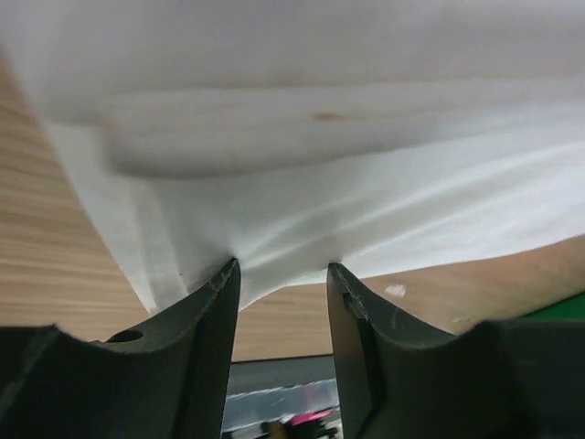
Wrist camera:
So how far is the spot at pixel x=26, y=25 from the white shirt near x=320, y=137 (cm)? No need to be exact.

7 centimetres

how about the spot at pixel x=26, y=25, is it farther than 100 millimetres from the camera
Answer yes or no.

no

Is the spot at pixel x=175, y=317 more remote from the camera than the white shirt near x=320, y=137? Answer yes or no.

no

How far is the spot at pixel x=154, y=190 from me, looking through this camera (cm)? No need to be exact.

10 centimetres

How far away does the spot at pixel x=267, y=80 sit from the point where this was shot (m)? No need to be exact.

0.09 metres

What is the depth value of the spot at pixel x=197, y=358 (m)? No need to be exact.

0.08 metres

